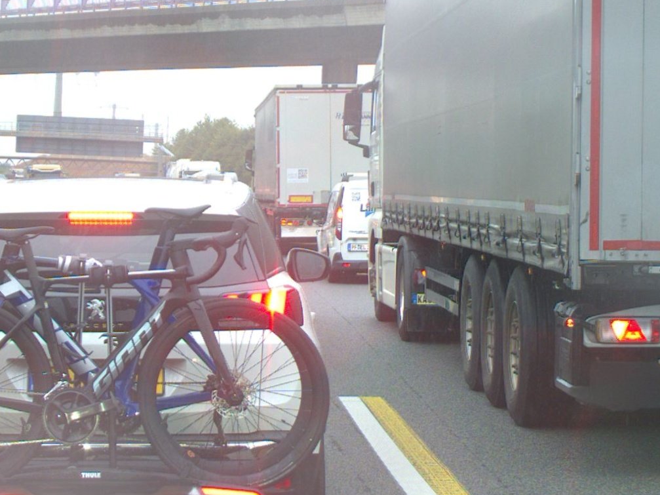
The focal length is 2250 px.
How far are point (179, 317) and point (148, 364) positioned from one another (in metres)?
0.20

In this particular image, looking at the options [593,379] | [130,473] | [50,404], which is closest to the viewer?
[130,473]

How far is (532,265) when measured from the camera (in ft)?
38.3

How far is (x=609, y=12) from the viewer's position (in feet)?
38.0

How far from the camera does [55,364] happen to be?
792cm

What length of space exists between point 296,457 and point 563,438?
3.79 metres

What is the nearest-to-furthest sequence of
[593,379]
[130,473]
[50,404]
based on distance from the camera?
1. [130,473]
2. [50,404]
3. [593,379]

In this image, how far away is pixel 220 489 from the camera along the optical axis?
7.89 m

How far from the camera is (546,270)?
38.1ft

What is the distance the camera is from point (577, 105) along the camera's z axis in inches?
460

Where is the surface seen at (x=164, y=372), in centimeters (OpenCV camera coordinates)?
(-58, 44, 784)

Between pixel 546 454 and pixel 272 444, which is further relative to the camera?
pixel 546 454

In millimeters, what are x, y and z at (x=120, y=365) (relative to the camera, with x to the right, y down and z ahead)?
(-752, 422, 8073)

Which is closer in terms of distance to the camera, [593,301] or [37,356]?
[37,356]

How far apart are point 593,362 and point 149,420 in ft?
14.0

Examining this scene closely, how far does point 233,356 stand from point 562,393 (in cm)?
389

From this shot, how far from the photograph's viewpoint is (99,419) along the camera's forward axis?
787 centimetres

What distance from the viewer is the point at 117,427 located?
25.9 ft

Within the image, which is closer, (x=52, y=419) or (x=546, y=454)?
(x=52, y=419)

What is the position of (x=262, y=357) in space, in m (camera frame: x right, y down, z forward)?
(-0.25, 0.41, 8.50)

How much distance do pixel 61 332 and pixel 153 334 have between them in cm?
41

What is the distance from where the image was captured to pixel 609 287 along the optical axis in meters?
11.6

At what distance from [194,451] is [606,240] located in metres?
4.04
